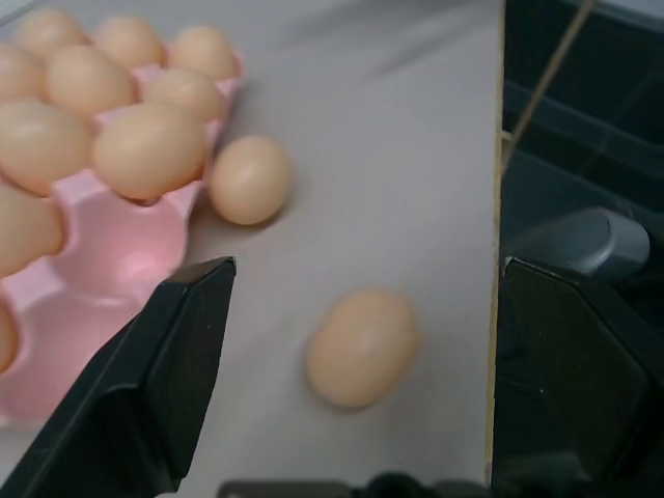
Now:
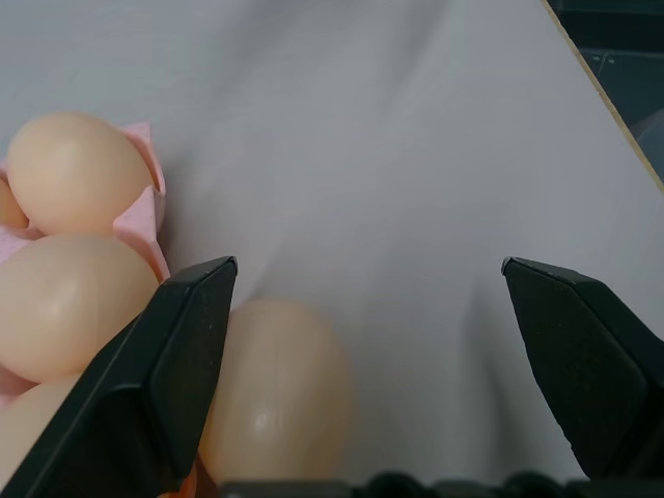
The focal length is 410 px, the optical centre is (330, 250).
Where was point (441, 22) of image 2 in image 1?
[426, 78]
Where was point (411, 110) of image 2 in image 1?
[381, 111]
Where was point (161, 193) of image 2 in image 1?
[232, 88]
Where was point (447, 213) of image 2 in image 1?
[370, 159]
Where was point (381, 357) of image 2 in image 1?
[301, 198]
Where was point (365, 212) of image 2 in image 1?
[329, 144]
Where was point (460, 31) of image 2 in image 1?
[433, 86]
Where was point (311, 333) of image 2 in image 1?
[273, 150]
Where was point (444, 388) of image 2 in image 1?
[324, 219]
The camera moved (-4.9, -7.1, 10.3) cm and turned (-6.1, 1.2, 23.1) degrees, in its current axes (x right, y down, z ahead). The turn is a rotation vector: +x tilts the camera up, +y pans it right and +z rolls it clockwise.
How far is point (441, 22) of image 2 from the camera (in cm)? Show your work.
In image 1: (426, 78)
Lens distortion: small
Corrected for the turn = (426, 78) rotated by (6.1, -1.2, -23.1) degrees = (334, 2)
Shift in x = 334 - 441 = -107 px
Pixels from centre = 334 - 330 = 4 px
Depth = (focal length · move right - pixels from centre · move ahead) / shift = (410 · (-4.9) - 4 · 10.3) / (-107) = (-2009 - 41.2) / (-107) = -2050.2 / (-107) = 19.2 cm
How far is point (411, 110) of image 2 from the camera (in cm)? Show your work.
In image 1: (381, 111)
Lens distortion: small
Corrected for the turn = (381, 111) rotated by (6.1, -1.2, -23.1) degrees = (305, 54)
Shift in x = 305 - 411 = -106 px
Pixels from centre = 305 - 330 = -25 px
Depth = (focal length · move right - pixels from centre · move ahead) / shift = (410 · (-4.9) - (-25) · 10.3) / (-106) = (-2009 - (-257.5)) / (-106) = -1751.5 / (-106) = 16.5 cm
